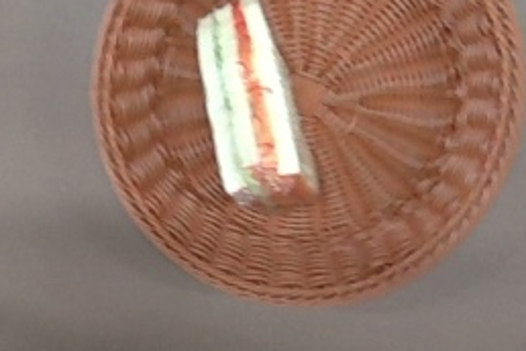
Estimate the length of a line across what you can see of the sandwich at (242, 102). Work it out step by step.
Actual span ≈ 5.6 cm
Edges: (206, 113), (290, 89)
Apparent span = √((290 - 206)² + (113 - 89)²) = 87 px
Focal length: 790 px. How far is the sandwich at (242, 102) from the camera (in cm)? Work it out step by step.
Depth = focal length · actual span / apparent span = 790 · 5.6 / 87 = 50.9 cm
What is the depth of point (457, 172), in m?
0.566
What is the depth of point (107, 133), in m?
0.555
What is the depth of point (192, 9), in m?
0.567
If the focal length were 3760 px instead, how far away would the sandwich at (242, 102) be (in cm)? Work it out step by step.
Depth = focal length · actual span / apparent span = 3760 · 5.6 / 87 = 242.0 cm
